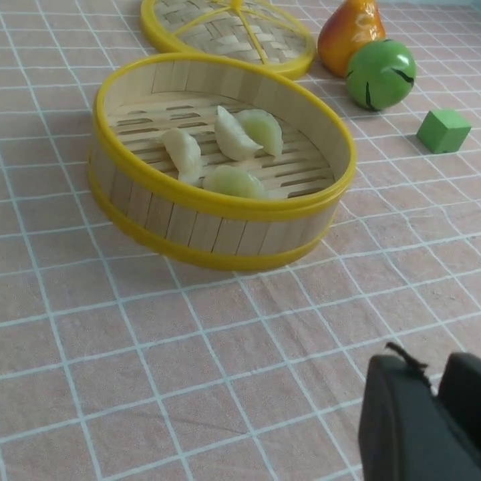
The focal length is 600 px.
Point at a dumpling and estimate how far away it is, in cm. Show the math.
Location: (230, 181)
Edge pixels: (206, 175), (263, 187)
Span in the image = sqrt((263 - 206)^2 + (187 - 175)^2) = 58 px
Physical span ≈ 4.7 cm
Depth = focal length * physical span / span in the image = 600 * 4.7 / 58 = 48.6 cm
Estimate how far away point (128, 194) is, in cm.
45.3
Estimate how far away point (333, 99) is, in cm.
75.8
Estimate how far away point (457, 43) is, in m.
1.04
